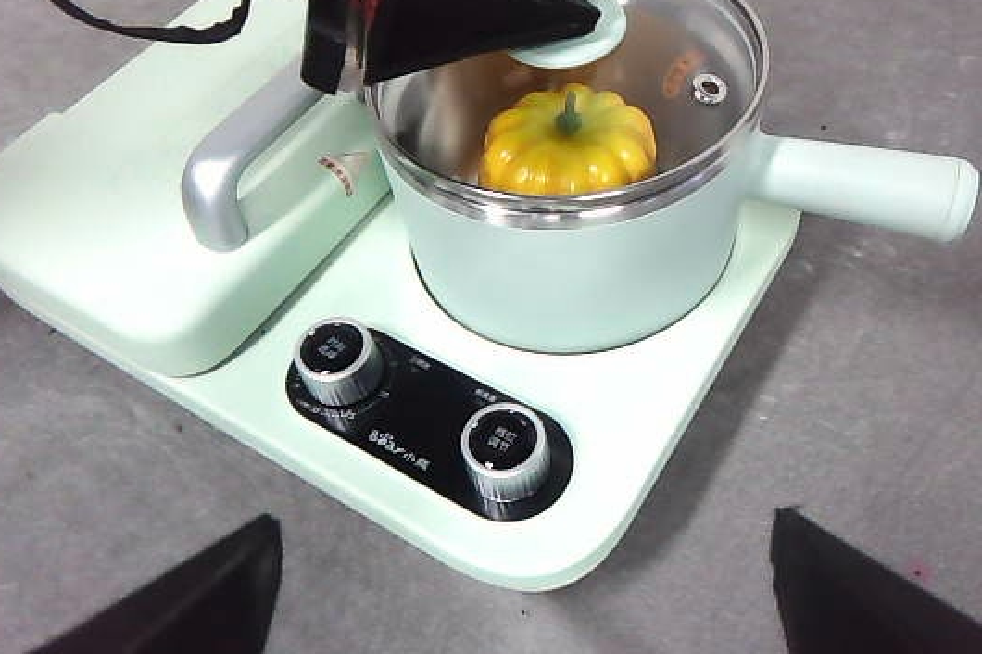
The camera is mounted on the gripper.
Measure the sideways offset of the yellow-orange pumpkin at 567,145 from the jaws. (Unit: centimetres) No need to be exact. right: 2 cm
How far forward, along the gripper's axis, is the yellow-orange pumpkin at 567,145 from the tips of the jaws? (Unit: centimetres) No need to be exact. around 26 cm
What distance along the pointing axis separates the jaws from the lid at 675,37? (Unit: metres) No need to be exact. around 0.26 m
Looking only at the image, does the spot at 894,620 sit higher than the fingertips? no
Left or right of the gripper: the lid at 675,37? right
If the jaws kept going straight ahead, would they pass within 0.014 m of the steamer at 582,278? no
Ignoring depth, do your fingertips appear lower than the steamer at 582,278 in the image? yes
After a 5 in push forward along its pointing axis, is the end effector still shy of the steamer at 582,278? yes
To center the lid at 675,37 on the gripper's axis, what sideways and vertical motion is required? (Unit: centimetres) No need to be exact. right: 6 cm and up: 6 cm
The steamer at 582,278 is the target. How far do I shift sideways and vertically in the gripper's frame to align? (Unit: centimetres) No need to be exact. right: 2 cm and down: 2 cm
